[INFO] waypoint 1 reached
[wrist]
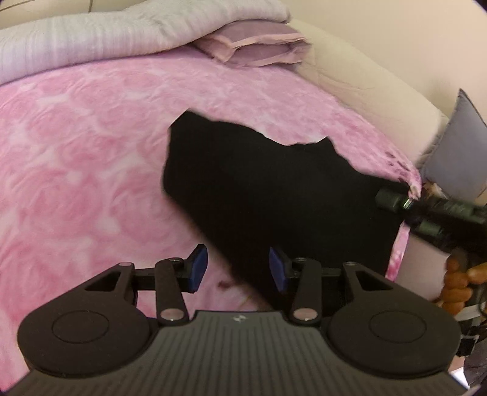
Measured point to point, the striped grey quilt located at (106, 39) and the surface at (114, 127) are thirty-seven centimetres apart.
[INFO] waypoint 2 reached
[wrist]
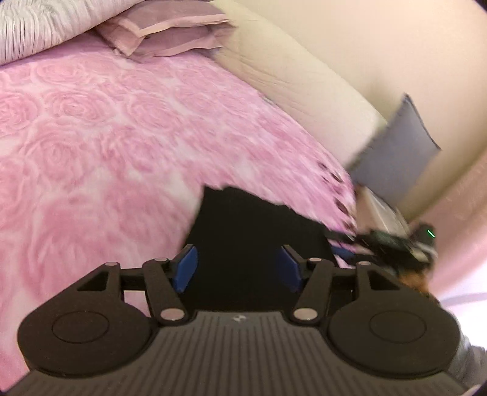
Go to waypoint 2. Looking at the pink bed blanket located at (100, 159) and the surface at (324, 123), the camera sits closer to the pink bed blanket located at (100, 159).
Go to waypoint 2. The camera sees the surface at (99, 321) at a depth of five centimetres.
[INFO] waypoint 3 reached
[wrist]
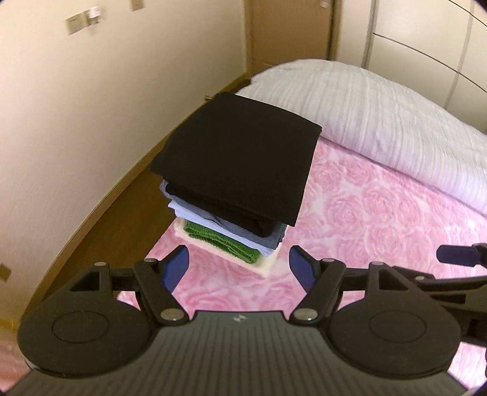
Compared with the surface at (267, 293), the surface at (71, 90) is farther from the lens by thirty-five centimetres.
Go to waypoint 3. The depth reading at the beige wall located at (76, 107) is eighty-seven centimetres.
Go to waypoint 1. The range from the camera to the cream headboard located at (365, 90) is seventy-seven centimetres.
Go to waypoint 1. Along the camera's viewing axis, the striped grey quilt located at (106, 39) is forty-three centimetres out.
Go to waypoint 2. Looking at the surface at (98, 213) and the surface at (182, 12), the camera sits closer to the surface at (98, 213).
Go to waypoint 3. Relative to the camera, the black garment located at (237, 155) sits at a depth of thirty-six centimetres.
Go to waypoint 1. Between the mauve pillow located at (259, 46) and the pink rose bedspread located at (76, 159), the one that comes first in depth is the pink rose bedspread.
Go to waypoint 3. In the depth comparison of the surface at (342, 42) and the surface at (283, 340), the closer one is the surface at (283, 340).
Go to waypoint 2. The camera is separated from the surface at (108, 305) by six centimetres.
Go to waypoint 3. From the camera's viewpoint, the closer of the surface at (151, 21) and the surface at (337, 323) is the surface at (337, 323).
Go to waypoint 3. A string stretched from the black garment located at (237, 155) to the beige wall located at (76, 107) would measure one hundred five centimetres.
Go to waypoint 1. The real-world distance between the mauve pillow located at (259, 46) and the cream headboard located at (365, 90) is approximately forty-seven centimetres.
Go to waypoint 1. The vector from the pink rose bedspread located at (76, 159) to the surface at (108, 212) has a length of eleven centimetres.
